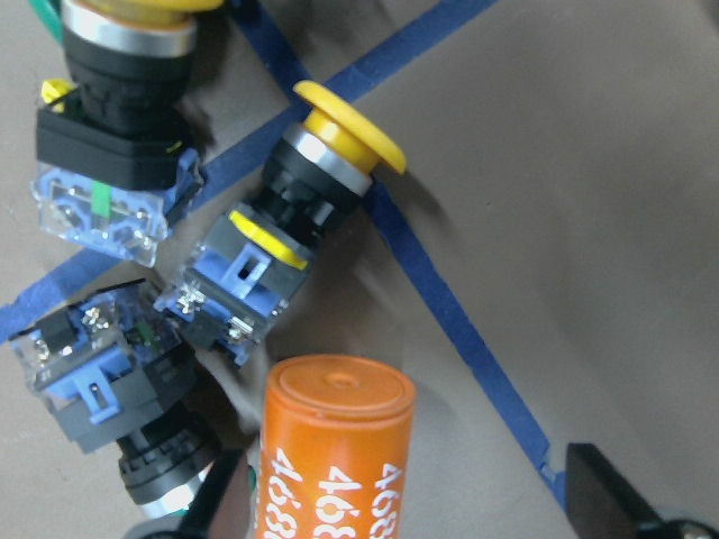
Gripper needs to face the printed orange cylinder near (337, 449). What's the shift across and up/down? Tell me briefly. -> Slide 1.9 cm left and 1.4 cm up.
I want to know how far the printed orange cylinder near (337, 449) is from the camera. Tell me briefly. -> 13.5 cm, roughly.
